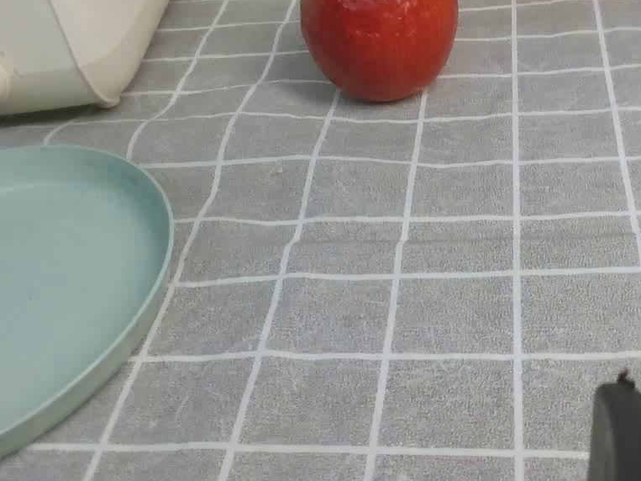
**depth from camera for the surface at column 541, row 118
[centimeters] Roughly is fine. Reply in plain English.**
The surface at column 541, row 118 lies at roughly 37 cm from the camera.

**depth from camera for the surface at column 208, row 168
[centimeters] Roughly is fine. Reply in plain English.**
The surface at column 208, row 168 lies at roughly 38 cm from the camera.

**depth from camera for the surface at column 328, row 333
[centimeters] Roughly is fine. Reply in plain English.**
The surface at column 328, row 333 lies at roughly 29 cm from the camera.

